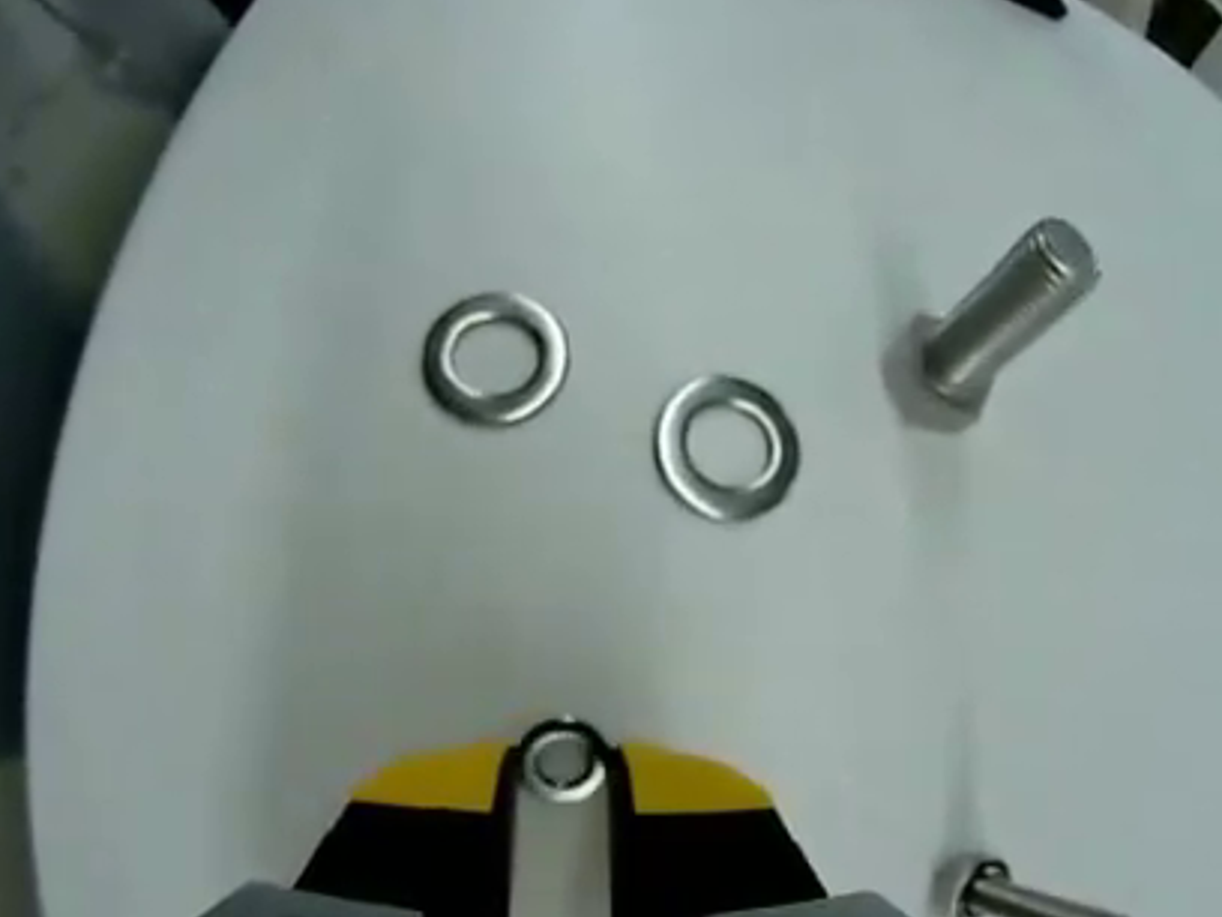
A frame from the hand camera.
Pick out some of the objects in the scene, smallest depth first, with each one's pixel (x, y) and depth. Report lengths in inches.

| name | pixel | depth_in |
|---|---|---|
| silver metal washer | [558, 762] | 4.8 |
| silver metal bolt | [962, 352] | 5.1 |
| silver metal washer | [675, 468] | 5.6 |
| silver metal washer | [465, 403] | 5.8 |

